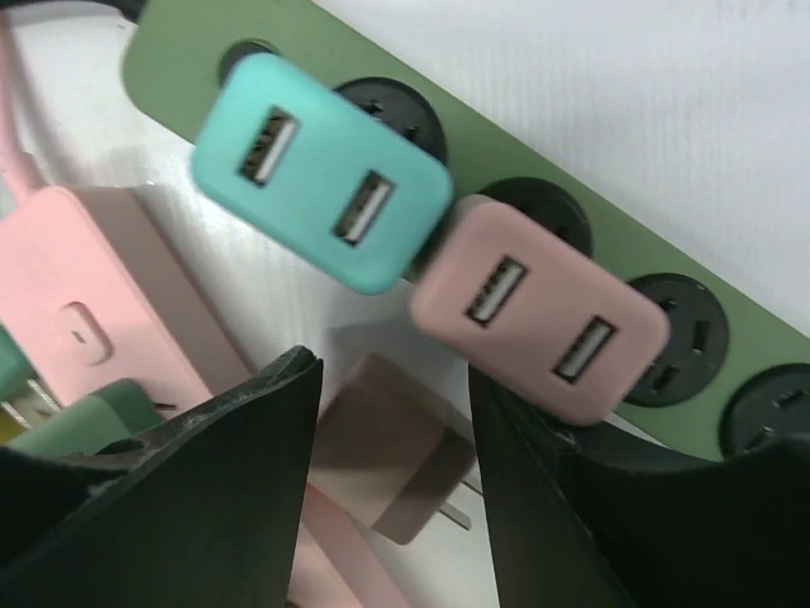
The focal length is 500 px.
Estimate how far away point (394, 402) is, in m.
0.14
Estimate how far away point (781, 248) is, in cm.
15.2
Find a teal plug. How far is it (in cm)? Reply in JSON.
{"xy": [287, 155], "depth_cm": 7.8}
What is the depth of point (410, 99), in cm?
12.0
